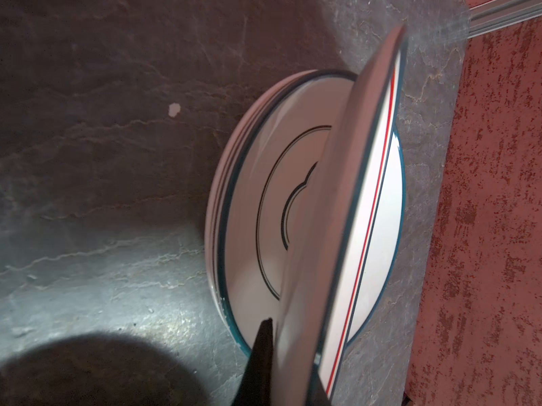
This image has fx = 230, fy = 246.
Can you estimate how far the spot at 473,264 is from the spot at 50,249?
A) 57 centimeters
B) 39 centimeters
Answer: A
Which of the spot at 50,249 or the spot at 274,215 is the shorter distance from the camera?
A) the spot at 274,215
B) the spot at 50,249
Answer: B
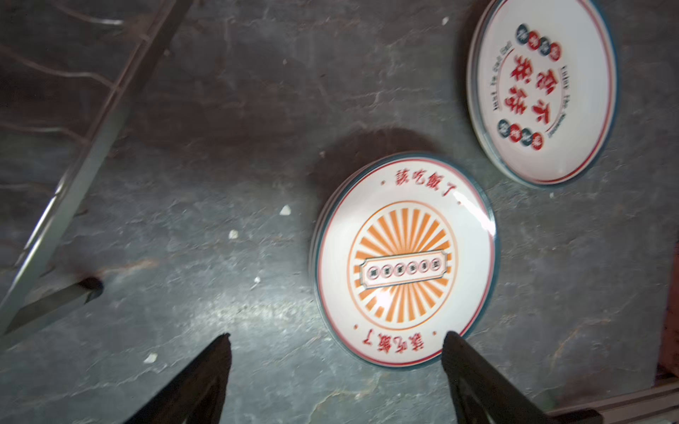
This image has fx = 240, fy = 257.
Can you estimate how far the spot at 242,305 is from the spot at 190,304?
A) 2 centimeters
B) 4 centimeters
C) 12 centimeters
D) 7 centimeters
Answer: B
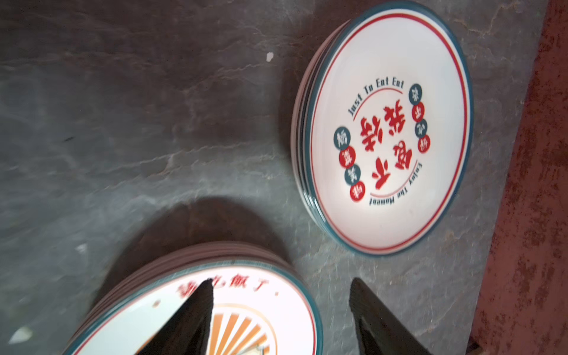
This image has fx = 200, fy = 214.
Can you estimate how far the spot at 398,184 is from the spot at 189,244?
A) 10 centimeters
B) 20 centimeters
Answer: B
